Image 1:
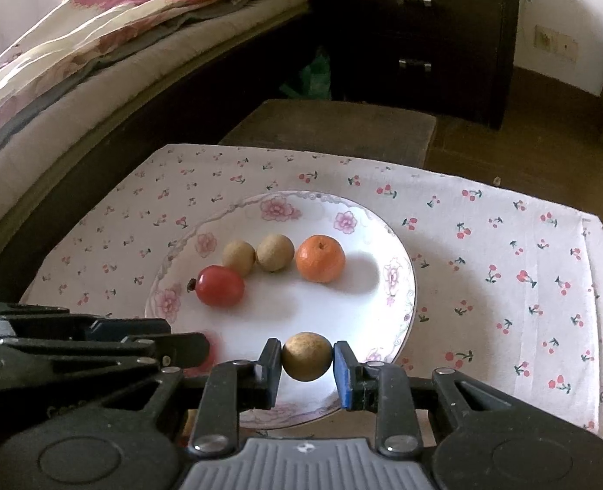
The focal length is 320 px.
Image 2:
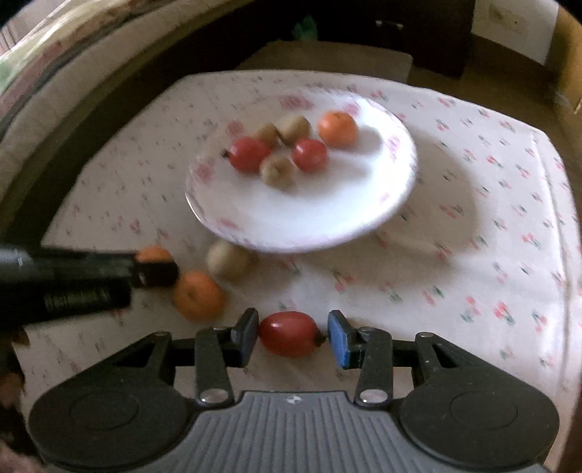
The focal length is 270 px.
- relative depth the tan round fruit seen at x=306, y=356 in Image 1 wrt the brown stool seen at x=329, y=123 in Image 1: -11.5 inches
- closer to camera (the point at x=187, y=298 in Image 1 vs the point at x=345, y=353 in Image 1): The point at x=345, y=353 in Image 1
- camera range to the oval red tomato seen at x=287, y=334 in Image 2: 5.1 inches
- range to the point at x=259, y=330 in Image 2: 5.3 inches
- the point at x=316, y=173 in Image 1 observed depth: 12.8 inches
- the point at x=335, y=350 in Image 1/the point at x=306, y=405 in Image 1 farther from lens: The point at x=306, y=405 in Image 1
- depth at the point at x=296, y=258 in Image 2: 7.6 inches
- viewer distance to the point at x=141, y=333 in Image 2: 7.3 inches
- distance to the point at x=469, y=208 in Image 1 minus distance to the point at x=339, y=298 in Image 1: 1.5 inches
